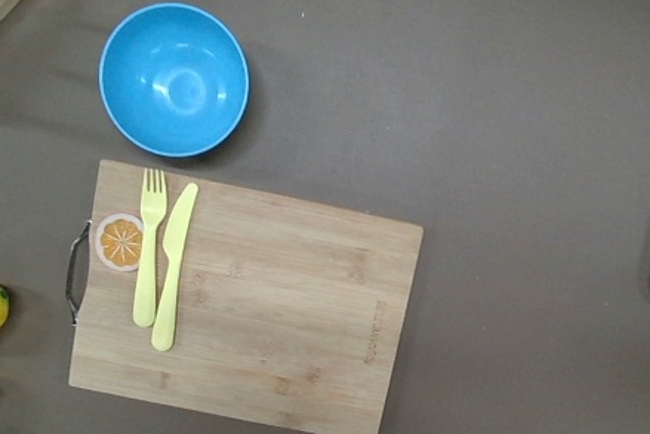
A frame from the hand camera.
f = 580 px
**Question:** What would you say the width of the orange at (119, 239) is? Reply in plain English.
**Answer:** The orange at (119, 239) has a width of 47mm.

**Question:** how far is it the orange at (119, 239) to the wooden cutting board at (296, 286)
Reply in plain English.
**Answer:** The distance of the orange at (119, 239) from the wooden cutting board at (296, 286) is about 185mm.

